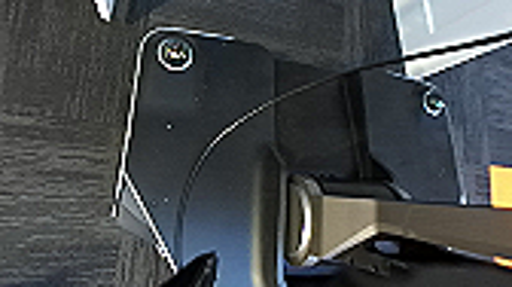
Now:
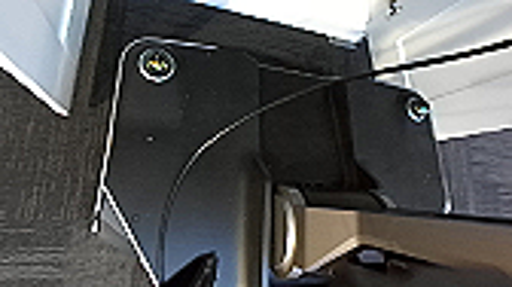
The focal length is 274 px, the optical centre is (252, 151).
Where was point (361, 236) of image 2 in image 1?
[379, 224]
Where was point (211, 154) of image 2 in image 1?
[229, 142]
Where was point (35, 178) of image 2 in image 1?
[54, 165]
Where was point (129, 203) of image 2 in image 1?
[148, 188]
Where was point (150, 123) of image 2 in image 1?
[169, 111]
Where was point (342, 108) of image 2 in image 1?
[357, 100]
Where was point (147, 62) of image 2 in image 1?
[166, 52]
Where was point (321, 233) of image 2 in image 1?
[338, 220]
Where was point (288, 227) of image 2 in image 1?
[303, 215]
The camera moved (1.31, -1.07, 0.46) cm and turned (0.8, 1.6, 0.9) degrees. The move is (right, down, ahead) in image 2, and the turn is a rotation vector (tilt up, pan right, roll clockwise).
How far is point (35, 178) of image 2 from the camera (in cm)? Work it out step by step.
In image 1: (54, 165)
Lens distortion: small
Corrected for the turn = (54, 165) rotated by (-0.8, -1.6, -0.9) degrees = (42, 172)
Shift in x = 42 - 35 = 7 px, too small to triangulate
Depth by eye: about 57.8 cm
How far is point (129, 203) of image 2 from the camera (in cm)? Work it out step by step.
In image 1: (148, 188)
Lens distortion: small
Corrected for the turn = (148, 188) rotated by (-0.8, -1.6, -0.9) degrees = (140, 194)
Shift in x = 140 - 129 = 11 px
Pixels from centre = 140 - 252 = -112 px
Depth = (focal length * move right - pixels from centre * move ahead) / shift = (274 * 1.31 - (-112) * 0.46) / 11 = (358.94 - (-51.52)) / 11 = 410.46 / 11 = 37.3 cm
